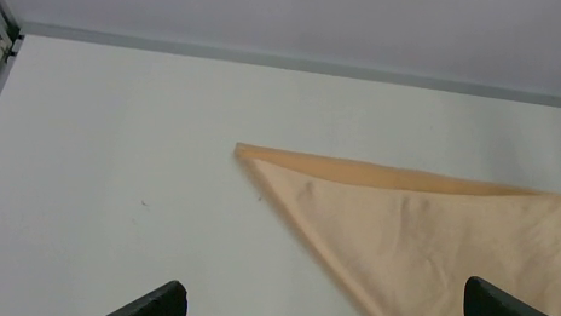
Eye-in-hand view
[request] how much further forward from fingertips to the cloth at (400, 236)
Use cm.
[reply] 27.0
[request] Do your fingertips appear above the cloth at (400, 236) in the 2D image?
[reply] no
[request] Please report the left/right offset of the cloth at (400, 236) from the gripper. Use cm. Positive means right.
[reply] 9.1
